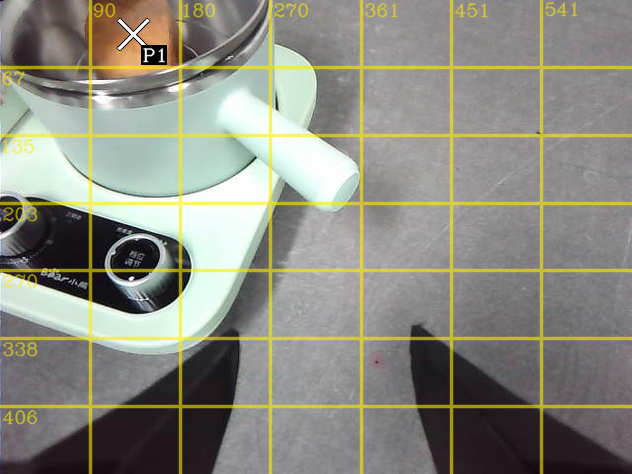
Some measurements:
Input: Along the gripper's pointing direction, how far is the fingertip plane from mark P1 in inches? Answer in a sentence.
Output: Only counting the approach direction, mark P1 is forward of the fingertip plane by 6.3 inches.
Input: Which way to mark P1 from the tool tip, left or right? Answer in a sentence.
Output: To grasp mark P1, the jaws have to slide left.
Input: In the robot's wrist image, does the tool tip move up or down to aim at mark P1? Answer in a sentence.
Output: The gripper, to aim squarely at mark P1, must move in the image up.
